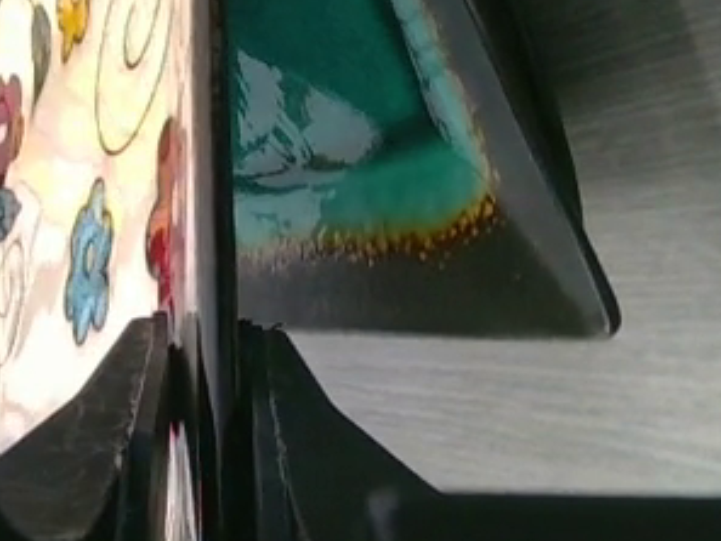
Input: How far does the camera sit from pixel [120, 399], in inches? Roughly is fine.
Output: I'd estimate 4 inches.
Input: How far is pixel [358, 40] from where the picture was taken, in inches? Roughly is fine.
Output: Close to 9 inches.
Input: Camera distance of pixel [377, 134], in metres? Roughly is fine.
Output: It's 0.23 metres away.
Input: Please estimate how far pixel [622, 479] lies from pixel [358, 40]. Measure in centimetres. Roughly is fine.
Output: Straight line: 13 centimetres.
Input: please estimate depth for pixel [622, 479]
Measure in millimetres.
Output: That's 262 millimetres.
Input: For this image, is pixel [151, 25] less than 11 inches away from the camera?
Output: Yep
